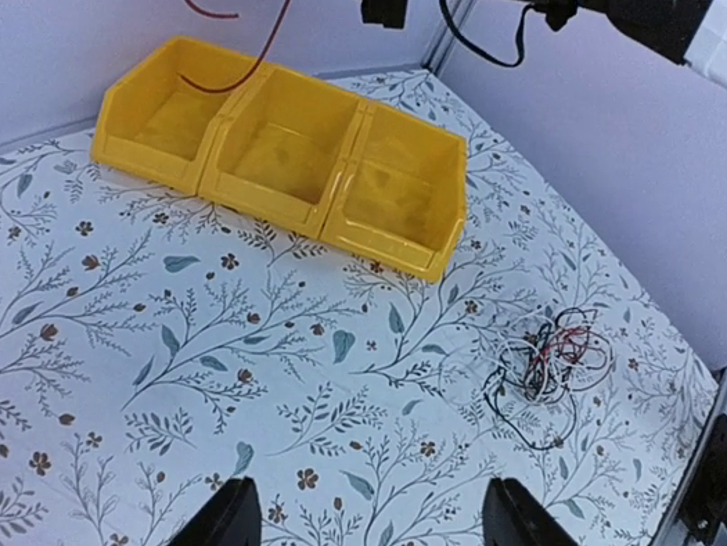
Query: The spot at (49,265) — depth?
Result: 0.349 m
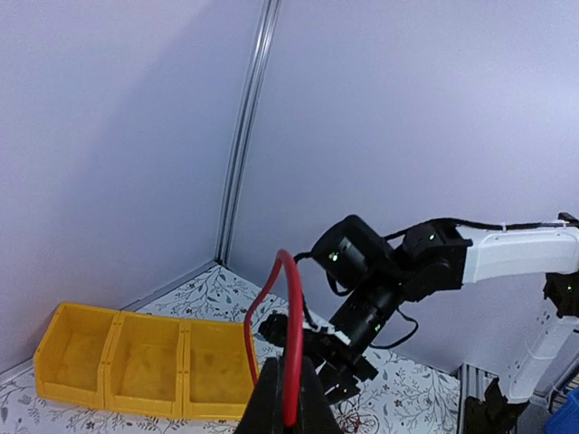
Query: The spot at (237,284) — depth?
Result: 0.771 m
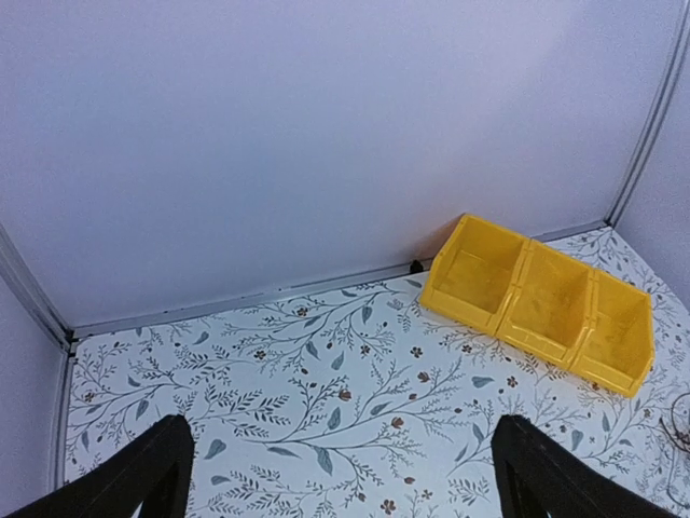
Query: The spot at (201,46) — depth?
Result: 0.316 m
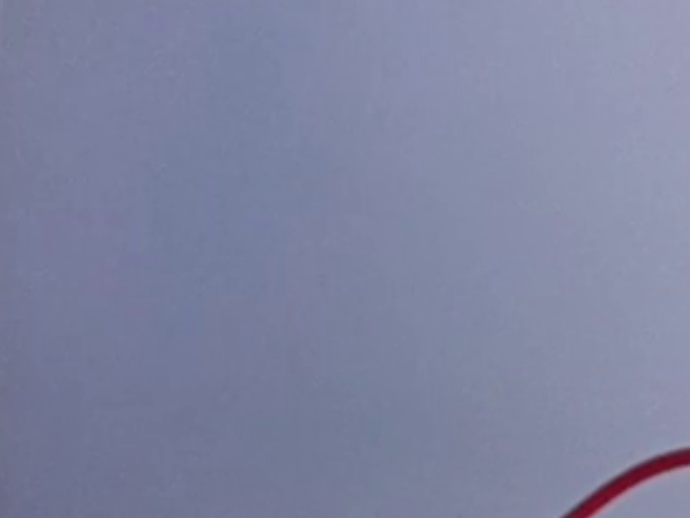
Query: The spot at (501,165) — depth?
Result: 0.547 m
